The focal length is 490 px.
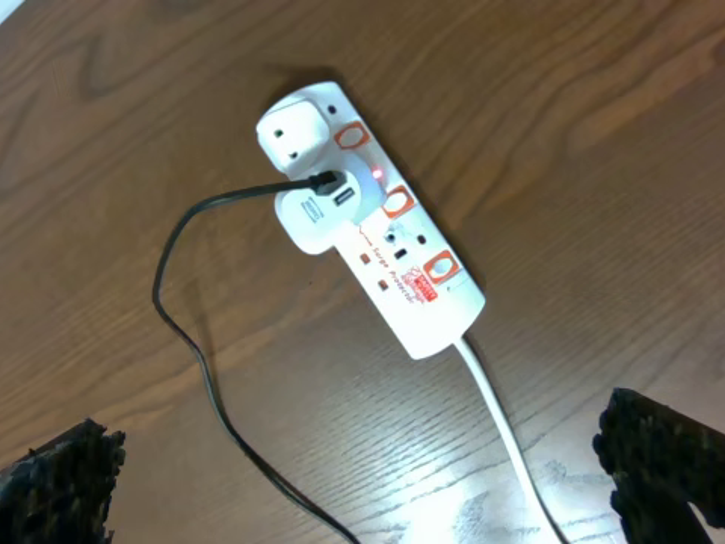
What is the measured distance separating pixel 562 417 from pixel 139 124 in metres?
0.396

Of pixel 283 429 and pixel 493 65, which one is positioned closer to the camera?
pixel 493 65

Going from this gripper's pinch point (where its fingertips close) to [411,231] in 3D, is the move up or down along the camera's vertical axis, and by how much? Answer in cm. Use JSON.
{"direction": "up", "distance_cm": 6.2}

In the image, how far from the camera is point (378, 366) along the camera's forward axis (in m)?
0.378

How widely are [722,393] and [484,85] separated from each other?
0.267m

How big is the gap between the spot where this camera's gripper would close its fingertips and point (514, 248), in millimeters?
288

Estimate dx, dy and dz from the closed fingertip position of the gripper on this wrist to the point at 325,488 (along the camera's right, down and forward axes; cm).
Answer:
(-2.5, 14.2, 30.2)

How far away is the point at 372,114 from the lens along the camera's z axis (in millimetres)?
359

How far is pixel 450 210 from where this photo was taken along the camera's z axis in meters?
0.358

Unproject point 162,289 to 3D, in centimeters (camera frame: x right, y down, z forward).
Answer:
(-16.7, 1.4, 39.9)

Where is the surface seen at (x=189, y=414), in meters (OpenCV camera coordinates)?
(-0.147, 0.121, 0.409)

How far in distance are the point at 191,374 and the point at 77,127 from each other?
0.744 ft

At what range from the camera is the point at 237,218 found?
382 millimetres

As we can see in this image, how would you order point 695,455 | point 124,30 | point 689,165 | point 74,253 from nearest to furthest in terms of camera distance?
point 695,455 → point 689,165 → point 124,30 → point 74,253

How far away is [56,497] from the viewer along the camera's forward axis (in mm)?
72

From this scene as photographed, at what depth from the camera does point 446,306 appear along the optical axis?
0.340 m

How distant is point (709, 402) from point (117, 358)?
0.456 metres

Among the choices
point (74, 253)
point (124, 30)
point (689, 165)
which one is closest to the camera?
point (689, 165)

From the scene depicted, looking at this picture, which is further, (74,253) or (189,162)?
(74,253)

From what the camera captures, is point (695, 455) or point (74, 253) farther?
point (74, 253)

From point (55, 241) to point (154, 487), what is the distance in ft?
0.764

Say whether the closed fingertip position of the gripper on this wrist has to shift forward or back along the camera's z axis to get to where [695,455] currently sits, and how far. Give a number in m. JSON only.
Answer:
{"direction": "back", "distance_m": 0.022}

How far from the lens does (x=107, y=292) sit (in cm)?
40.7

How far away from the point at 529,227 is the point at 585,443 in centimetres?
16.2

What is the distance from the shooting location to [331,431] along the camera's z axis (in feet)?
1.280

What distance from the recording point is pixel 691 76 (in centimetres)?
32.8

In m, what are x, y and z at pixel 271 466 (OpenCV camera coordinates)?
(-0.076, 0.161, 0.402)
